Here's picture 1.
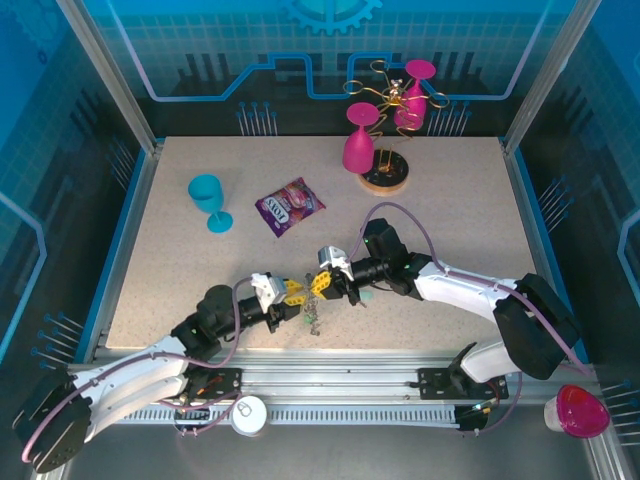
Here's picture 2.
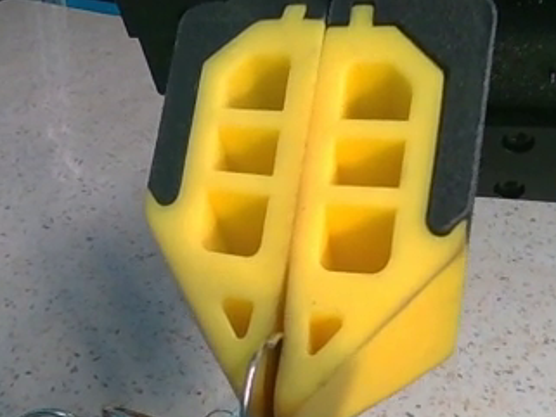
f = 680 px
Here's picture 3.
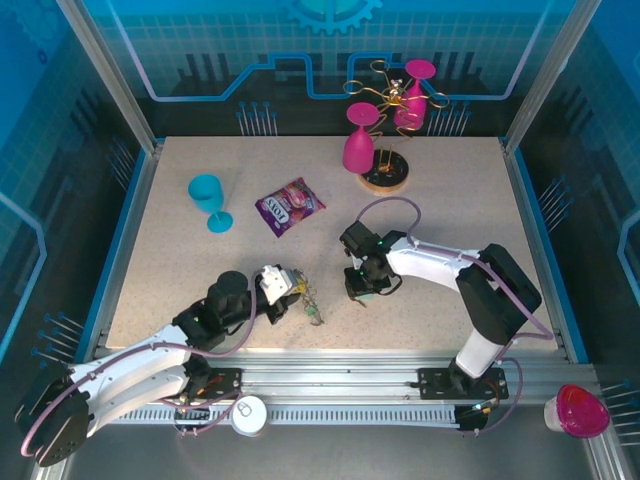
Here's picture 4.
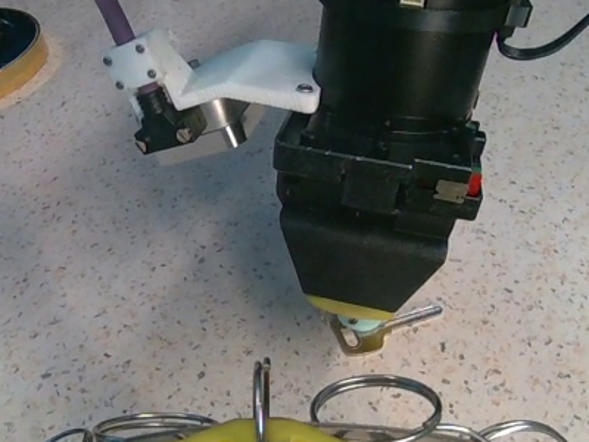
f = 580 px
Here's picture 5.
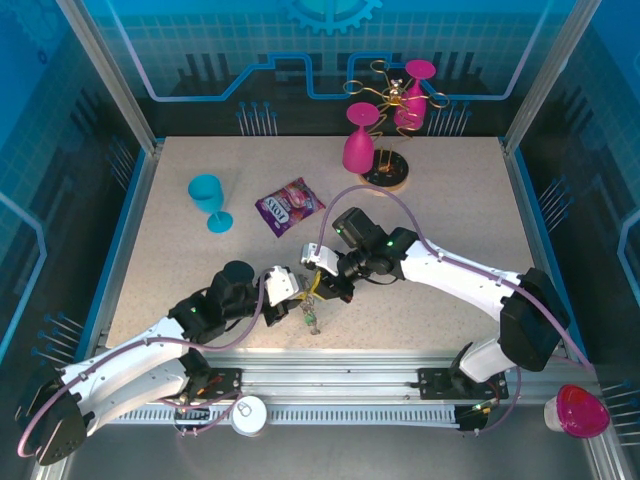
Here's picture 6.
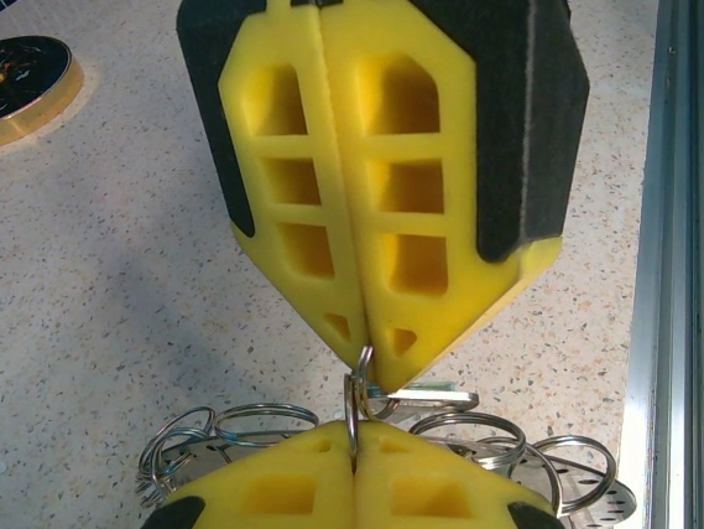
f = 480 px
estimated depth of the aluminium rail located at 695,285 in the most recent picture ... 26.5 centimetres
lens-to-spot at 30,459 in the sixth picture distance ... 24.1 centimetres
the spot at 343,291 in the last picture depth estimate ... 7.8 centimetres
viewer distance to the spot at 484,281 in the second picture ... 38.9 centimetres
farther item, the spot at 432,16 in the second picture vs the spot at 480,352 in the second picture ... the spot at 480,352 in the second picture
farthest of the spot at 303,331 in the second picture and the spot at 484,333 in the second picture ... the spot at 484,333 in the second picture
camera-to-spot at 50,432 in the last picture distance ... 24.9 centimetres
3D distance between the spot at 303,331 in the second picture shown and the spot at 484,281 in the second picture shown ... 31.5 centimetres
